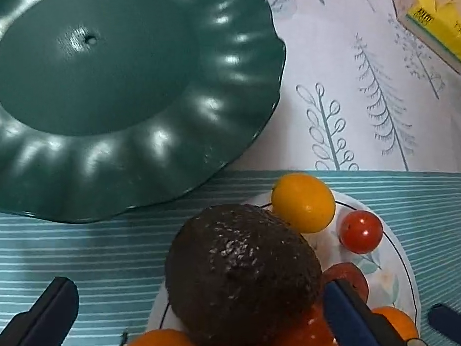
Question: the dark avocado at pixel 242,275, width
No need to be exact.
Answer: roughly 6 cm

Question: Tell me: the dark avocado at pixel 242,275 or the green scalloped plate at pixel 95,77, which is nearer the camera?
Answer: the dark avocado

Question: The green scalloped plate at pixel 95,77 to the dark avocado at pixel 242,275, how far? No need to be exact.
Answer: roughly 14 cm

